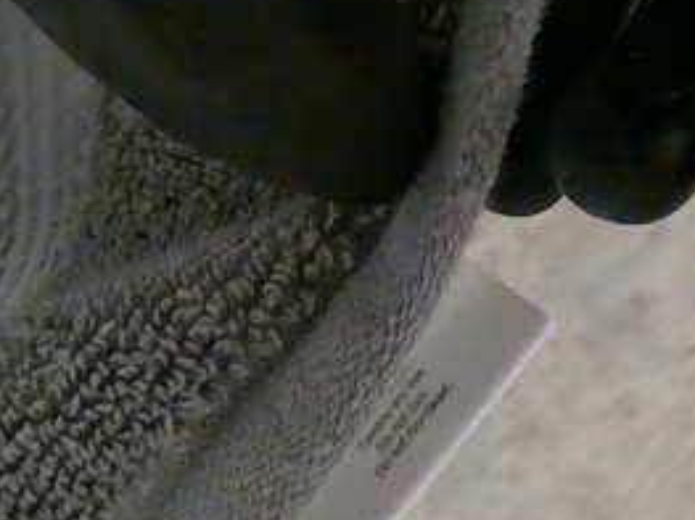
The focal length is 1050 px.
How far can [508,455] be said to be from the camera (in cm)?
68.9

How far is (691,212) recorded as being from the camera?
2.179 feet

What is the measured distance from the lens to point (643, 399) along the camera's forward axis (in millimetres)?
662

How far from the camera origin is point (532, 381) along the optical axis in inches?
27.13

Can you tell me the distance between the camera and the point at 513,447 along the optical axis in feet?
2.26

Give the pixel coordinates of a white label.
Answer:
(424, 421)

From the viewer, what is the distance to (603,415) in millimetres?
670

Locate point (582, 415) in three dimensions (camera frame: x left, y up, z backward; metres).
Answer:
(-0.156, -0.103, -0.674)

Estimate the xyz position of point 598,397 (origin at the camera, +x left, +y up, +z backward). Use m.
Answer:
(-0.166, -0.091, -0.672)

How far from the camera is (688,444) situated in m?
0.65

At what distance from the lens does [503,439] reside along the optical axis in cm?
69.2
